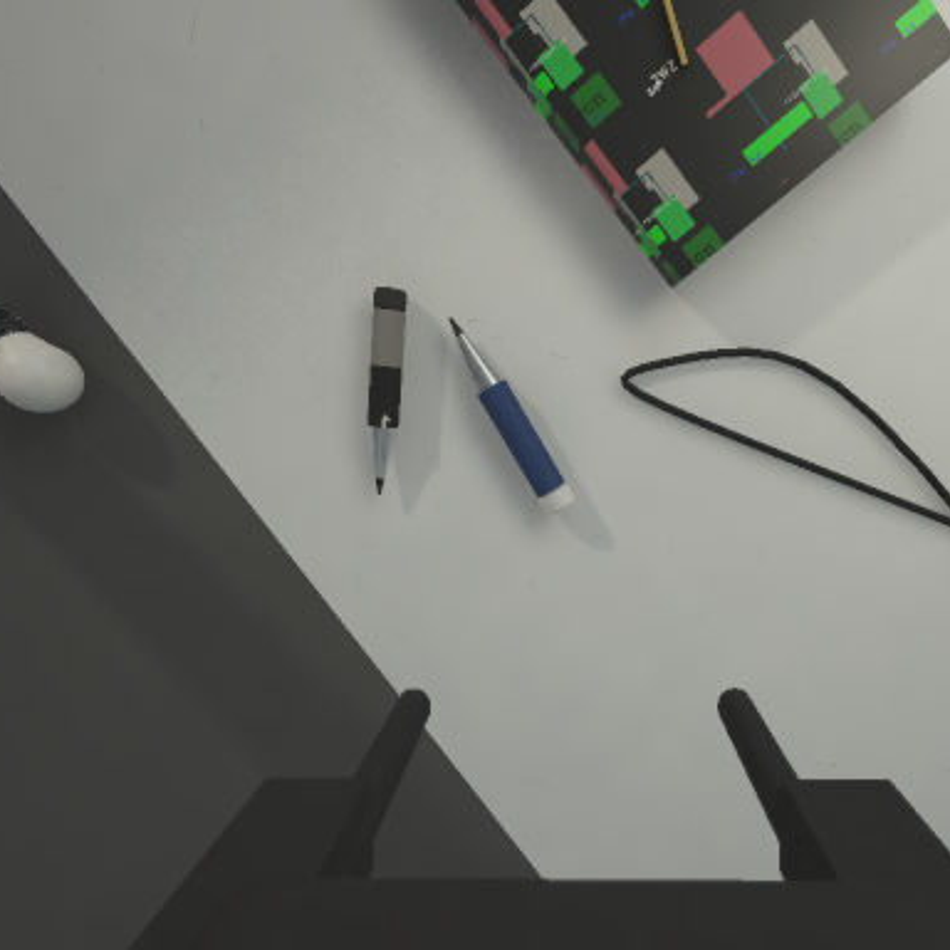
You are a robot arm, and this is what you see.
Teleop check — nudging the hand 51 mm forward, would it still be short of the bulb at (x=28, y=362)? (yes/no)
yes
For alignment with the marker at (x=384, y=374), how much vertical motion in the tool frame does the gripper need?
up 82 mm
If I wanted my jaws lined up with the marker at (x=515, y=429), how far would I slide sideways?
left 24 mm
